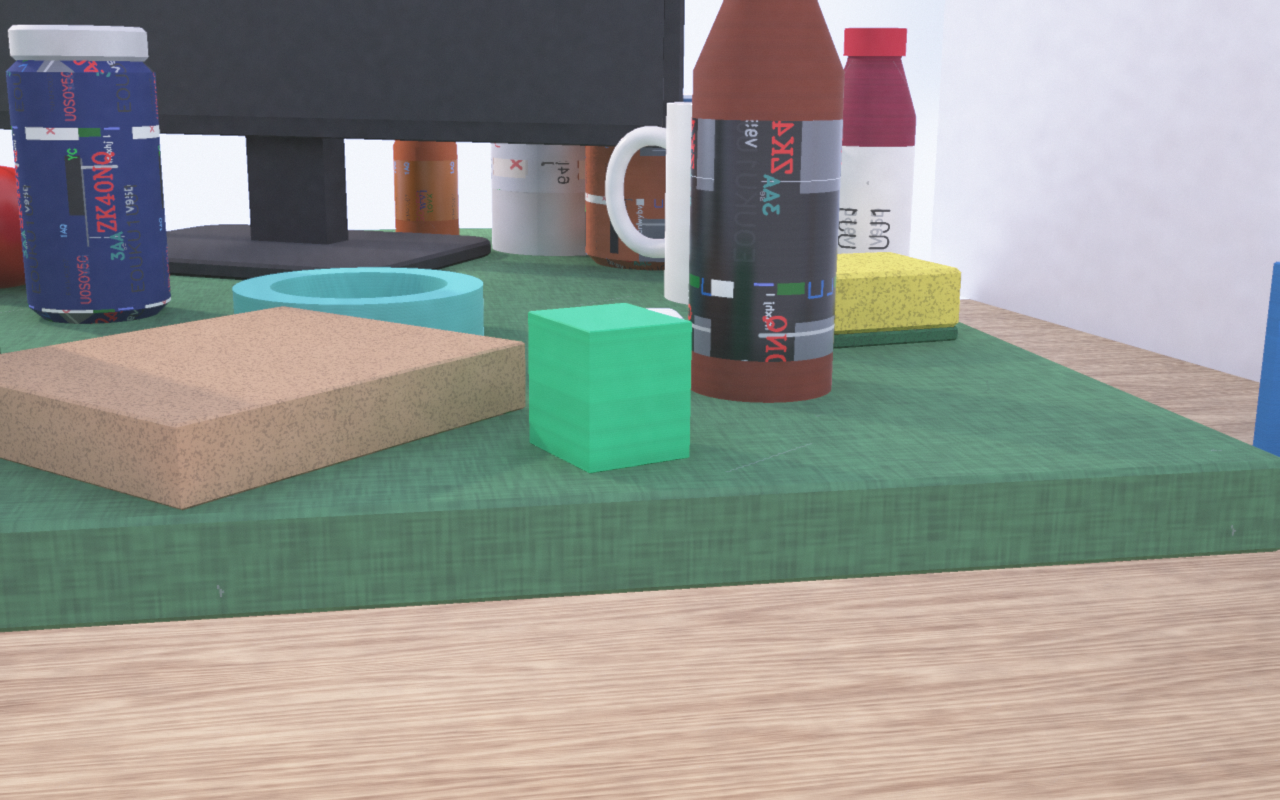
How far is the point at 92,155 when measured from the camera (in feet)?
2.020

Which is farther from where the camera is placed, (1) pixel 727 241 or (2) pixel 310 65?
(2) pixel 310 65

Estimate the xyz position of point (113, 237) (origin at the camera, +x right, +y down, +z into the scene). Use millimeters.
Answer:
(-239, -74, 627)

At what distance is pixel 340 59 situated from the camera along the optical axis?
81.0 centimetres

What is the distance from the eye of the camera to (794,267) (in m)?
0.487

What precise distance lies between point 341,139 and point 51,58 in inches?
10.24

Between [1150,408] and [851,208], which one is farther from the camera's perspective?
[851,208]

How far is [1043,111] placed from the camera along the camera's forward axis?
16.661 feet

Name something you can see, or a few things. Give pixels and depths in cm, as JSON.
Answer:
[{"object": "jar", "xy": [88, 173], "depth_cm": 61.7}, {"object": "box", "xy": [245, 399], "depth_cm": 39.2}]

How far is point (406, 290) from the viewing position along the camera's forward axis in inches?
25.12

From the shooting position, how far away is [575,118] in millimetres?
769

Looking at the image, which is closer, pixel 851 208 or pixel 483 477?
pixel 483 477

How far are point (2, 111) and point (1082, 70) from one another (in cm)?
451.3

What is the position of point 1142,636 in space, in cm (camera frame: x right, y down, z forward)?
(82.0, 38.6, 225.8)

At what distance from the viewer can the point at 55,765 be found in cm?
180.9

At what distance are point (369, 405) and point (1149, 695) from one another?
1.875 metres

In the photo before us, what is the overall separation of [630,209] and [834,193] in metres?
0.331

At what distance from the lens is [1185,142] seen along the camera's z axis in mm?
4379
